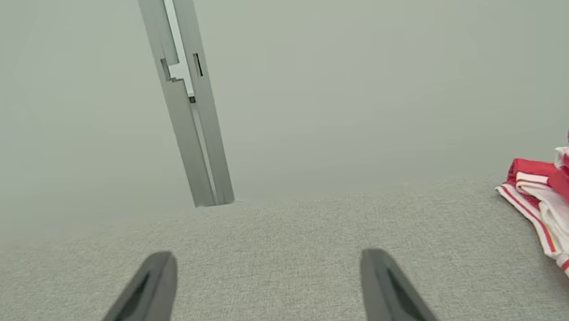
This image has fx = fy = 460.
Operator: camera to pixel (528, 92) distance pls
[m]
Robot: 0.767m
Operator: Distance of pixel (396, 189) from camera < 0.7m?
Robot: yes
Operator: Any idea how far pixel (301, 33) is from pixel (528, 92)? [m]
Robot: 0.366m
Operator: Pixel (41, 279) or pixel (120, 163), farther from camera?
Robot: pixel (120, 163)
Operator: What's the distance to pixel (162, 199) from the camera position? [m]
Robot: 0.841m
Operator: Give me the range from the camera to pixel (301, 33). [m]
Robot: 0.743m
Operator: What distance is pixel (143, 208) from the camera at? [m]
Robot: 0.847m
